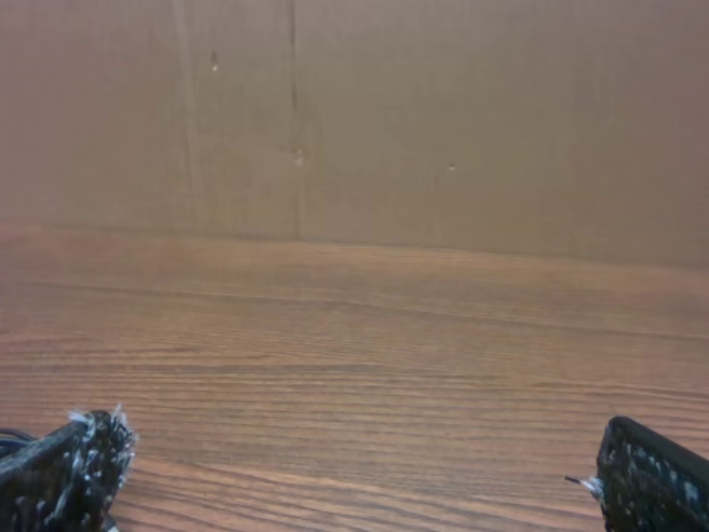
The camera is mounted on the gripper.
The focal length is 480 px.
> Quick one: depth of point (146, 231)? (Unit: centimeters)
68.8
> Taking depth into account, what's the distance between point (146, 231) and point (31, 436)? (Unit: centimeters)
39.2
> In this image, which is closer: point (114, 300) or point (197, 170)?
point (114, 300)
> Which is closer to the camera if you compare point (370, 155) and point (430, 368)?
point (430, 368)
